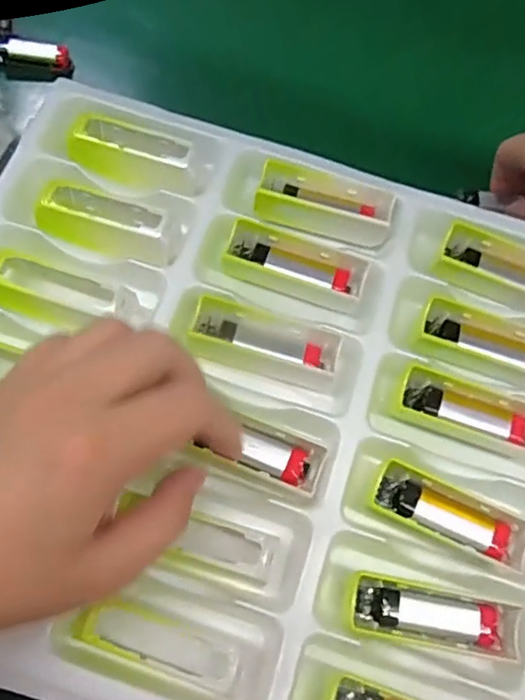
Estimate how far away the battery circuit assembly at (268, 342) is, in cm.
31.5
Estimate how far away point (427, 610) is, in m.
0.28
